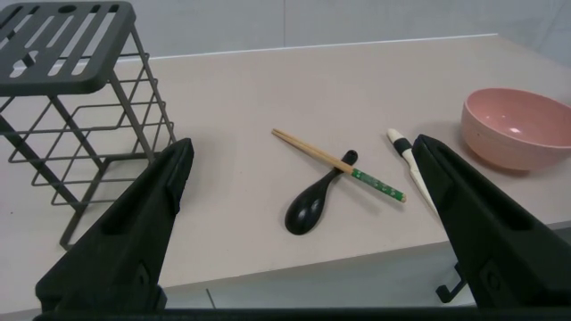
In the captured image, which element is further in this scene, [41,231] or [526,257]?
[41,231]

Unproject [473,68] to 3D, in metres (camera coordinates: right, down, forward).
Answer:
(0.432, -0.217, 0.646)

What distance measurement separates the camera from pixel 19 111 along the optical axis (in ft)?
1.68

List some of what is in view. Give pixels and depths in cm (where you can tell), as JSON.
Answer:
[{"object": "black band", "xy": [402, 144]}, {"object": "beige countertop", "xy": [250, 89], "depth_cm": 56.6}, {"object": "glossy black ladle-shaped spoon", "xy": [311, 204], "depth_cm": 31.7}, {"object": "round pink bowl", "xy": [517, 125], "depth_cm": 43.5}]

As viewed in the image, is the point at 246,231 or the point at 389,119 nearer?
the point at 246,231

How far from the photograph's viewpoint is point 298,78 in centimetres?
60.6

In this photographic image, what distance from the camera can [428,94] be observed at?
0.55m

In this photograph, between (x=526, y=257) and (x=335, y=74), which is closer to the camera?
(x=526, y=257)

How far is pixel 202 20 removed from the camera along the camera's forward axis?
0.66 m

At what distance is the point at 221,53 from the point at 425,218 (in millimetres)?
589

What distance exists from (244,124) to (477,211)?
0.42m

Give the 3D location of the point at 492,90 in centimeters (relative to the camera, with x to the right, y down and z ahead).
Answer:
(31.9, -11.2, 43.5)

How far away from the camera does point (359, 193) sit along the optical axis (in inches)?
14.13

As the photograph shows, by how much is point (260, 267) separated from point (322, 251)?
6.4 centimetres

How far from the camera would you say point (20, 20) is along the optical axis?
25.7 cm

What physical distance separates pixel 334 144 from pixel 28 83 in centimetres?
34.3

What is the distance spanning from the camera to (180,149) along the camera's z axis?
0.375 feet

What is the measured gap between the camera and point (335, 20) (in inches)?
27.97
